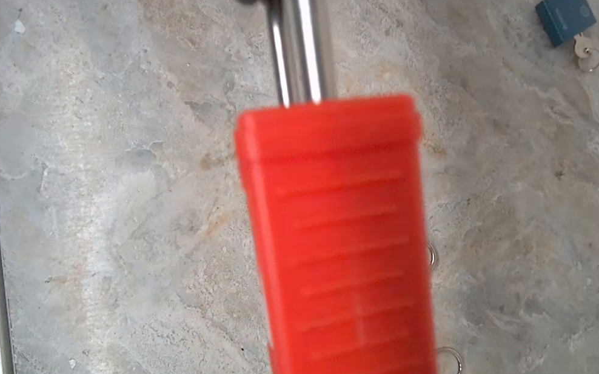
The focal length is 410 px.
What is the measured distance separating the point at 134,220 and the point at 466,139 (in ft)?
0.872

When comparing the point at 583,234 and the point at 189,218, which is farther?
the point at 583,234

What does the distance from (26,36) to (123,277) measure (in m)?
0.170

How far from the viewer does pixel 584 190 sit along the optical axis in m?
0.341

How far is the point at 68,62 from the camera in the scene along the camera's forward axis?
12.47 inches

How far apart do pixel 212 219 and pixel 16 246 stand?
12.7cm

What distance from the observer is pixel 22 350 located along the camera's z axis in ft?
0.952

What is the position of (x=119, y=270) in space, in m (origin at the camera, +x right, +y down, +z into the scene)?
(-0.123, 0.056, 0.301)

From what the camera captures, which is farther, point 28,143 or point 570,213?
point 570,213

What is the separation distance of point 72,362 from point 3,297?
6.0 cm

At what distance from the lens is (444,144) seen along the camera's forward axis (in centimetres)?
33.4

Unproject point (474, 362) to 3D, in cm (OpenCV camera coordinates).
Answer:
(14.5, 13.6, 31.3)

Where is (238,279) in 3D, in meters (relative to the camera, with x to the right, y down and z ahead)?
(-0.043, 0.065, 0.307)

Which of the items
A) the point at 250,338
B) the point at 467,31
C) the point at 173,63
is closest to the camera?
the point at 250,338

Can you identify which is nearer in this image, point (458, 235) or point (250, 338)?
point (250, 338)

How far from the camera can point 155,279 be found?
30.2 centimetres

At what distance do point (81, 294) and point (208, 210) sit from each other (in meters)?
0.099

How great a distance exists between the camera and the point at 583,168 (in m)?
0.344

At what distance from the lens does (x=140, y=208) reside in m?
0.308

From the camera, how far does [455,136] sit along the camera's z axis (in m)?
0.336

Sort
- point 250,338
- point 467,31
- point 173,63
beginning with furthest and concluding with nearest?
point 467,31
point 173,63
point 250,338

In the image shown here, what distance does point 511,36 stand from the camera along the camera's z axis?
35.2 centimetres

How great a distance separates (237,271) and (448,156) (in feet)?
0.624
